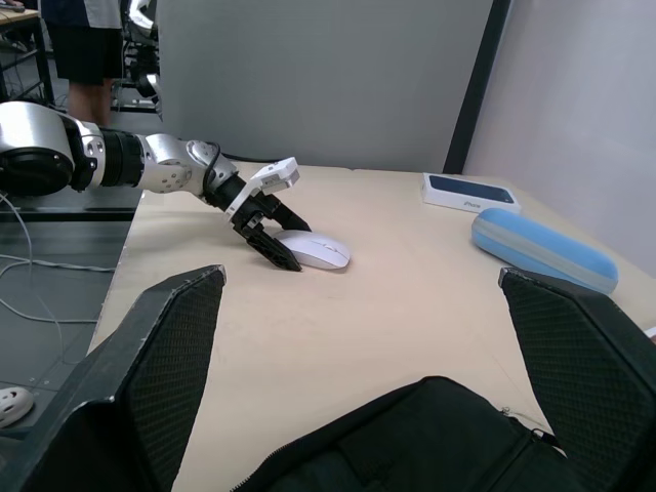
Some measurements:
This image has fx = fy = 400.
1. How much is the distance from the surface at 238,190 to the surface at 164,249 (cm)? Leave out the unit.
11.1
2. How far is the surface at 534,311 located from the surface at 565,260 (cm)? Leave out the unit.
53.8
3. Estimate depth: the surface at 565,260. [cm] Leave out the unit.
55.0
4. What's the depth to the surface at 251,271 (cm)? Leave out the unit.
47.0
